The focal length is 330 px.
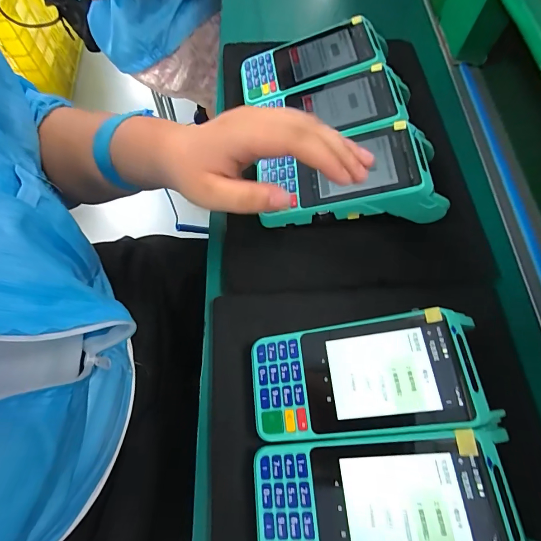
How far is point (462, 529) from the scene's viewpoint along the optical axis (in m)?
0.183

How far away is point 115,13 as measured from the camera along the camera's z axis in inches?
25.84

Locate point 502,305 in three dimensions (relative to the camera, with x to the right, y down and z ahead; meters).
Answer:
(0.204, 0.030, 0.293)

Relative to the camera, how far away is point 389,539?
19.0 cm

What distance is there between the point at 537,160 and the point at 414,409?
1.943 feet

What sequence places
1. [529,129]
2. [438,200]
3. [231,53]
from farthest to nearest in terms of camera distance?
1. [529,129]
2. [231,53]
3. [438,200]

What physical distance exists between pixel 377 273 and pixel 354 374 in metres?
0.104

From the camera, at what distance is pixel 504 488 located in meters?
0.186

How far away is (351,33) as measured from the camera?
35.4 centimetres

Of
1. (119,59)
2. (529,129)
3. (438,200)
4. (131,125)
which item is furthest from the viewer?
(119,59)

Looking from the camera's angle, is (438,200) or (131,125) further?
(438,200)

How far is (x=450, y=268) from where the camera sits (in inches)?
11.86

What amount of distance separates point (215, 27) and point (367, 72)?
572 millimetres

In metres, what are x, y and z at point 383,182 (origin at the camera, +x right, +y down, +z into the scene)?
(0.096, -0.075, 0.283)

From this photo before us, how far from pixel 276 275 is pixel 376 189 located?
113 mm

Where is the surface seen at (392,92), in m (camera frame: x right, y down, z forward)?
(0.113, -0.166, 0.310)

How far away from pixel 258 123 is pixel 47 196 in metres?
0.152

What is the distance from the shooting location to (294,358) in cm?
24.4

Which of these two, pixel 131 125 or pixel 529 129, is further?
pixel 529 129

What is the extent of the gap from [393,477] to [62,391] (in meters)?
0.206

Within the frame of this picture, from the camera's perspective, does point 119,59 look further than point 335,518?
Yes

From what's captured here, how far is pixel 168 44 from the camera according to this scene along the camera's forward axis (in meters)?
0.726

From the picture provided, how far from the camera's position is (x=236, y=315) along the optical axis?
0.302 meters
